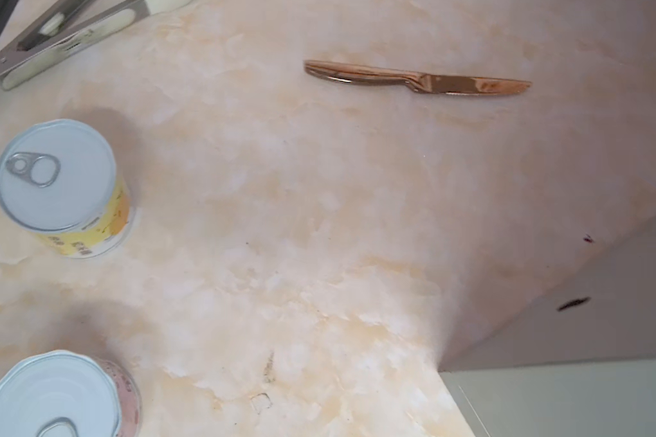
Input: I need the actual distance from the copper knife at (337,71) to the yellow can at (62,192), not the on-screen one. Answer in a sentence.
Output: I'd say 0.251 metres.
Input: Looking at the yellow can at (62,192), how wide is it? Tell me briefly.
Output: 0.071 metres
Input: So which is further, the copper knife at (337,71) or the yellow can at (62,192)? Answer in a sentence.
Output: The copper knife lies farther out.
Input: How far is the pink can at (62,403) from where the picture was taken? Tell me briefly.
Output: Estimated at 0.239 metres.
